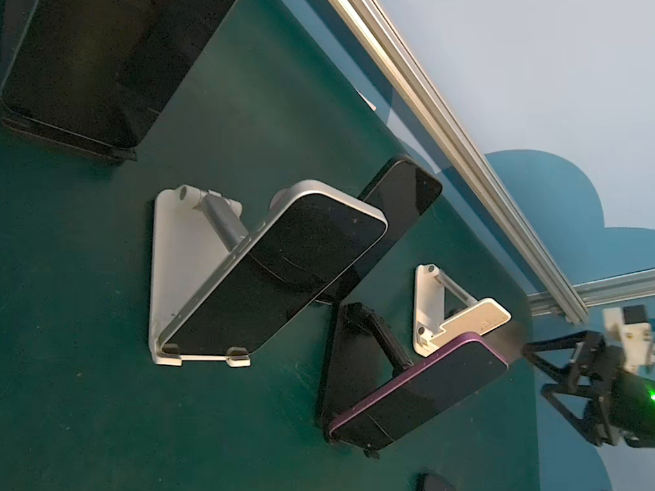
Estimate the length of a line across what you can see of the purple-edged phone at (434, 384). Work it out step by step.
Physical span ≈ 14.5 cm
Opposite edges: (345, 442), (490, 349)
Span in the image = √((490 − 345)² + (442 − 349)²) = 172 px
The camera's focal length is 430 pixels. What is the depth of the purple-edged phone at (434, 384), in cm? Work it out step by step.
Depth = focal length × physical span / span in the image = 430 × 14.5 / 172 = 36.2 cm
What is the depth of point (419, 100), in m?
0.494
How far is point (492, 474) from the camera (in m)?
0.590
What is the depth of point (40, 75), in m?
0.214
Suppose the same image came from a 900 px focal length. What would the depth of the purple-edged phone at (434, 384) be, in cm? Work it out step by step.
Depth = focal length × physical span / span in the image = 900 × 14.5 / 172 = 75.9 cm
